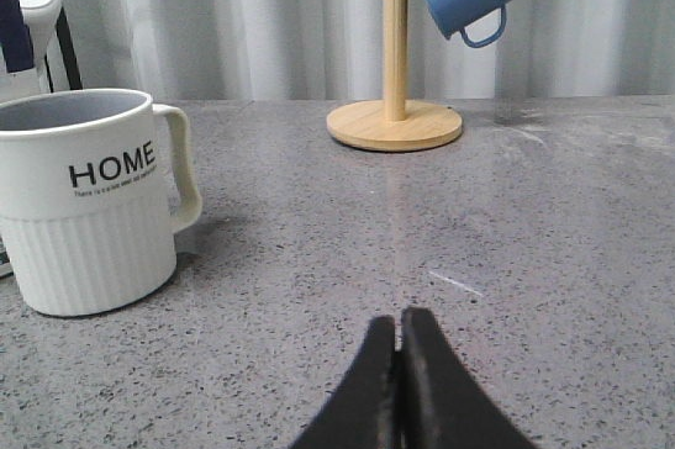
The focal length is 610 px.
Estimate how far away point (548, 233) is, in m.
0.37
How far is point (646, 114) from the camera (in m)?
0.61
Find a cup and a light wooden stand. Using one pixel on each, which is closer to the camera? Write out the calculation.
Cup: at (89, 225), depth ~ 28.4 cm
Light wooden stand: at (390, 125), depth ~ 55.1 cm
Compare the depths: 28.4 < 55.1
Closer: cup
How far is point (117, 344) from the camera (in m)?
0.28
